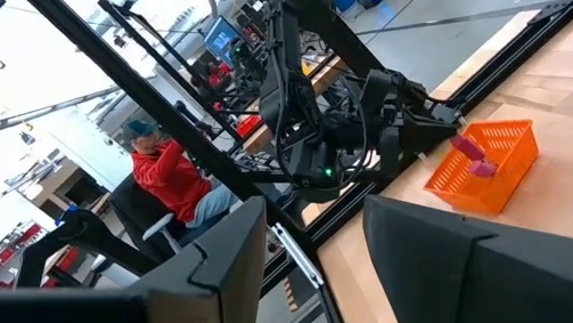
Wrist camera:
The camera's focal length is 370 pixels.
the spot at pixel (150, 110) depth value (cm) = 67
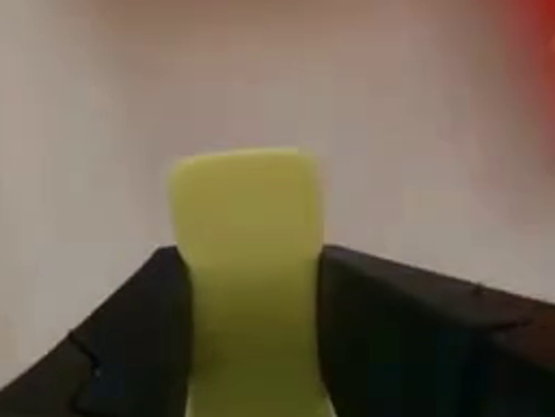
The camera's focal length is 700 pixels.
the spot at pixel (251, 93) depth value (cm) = 23
